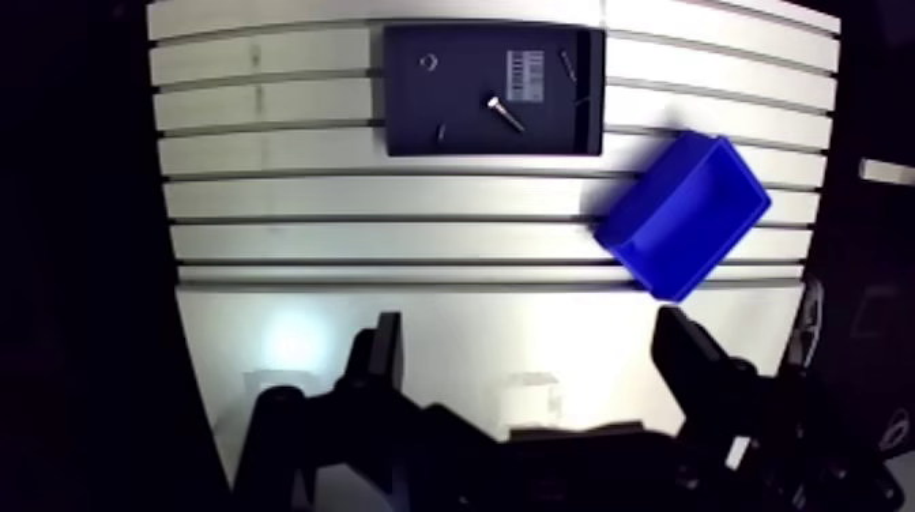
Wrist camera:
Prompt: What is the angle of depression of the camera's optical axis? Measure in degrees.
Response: 69 degrees

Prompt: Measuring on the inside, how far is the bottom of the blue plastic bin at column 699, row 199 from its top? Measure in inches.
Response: 2.7 inches

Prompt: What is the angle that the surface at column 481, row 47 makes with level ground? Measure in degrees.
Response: 2 degrees

